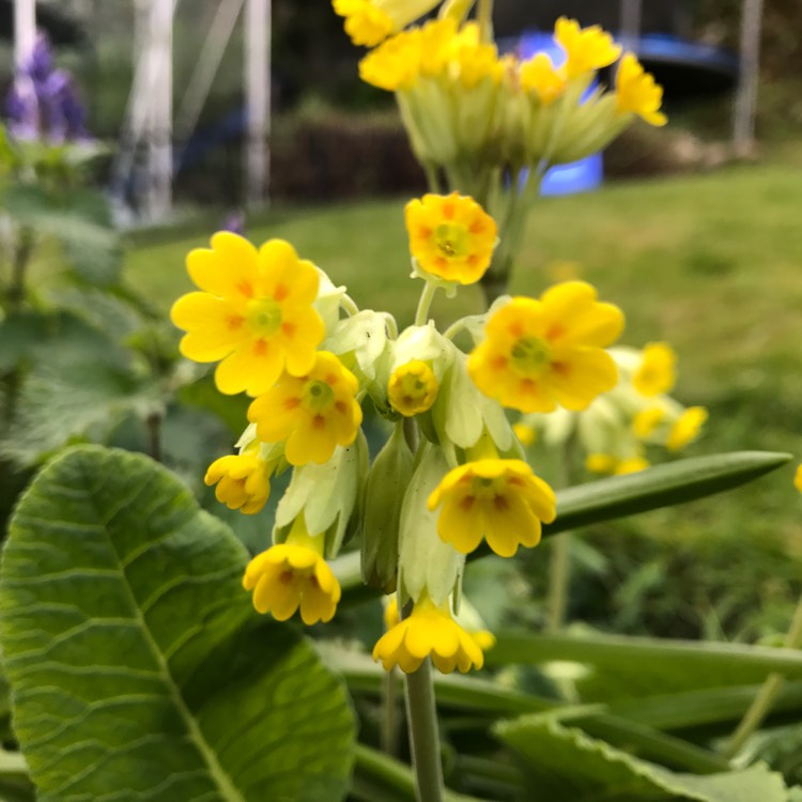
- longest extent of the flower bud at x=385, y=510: 1.8cm
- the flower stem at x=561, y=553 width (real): 0.3cm
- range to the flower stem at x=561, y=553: 26.8cm
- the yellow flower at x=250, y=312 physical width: 1.6cm
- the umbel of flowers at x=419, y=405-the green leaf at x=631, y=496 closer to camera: The umbel of flowers
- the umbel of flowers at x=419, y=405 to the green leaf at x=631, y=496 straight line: 4.1cm
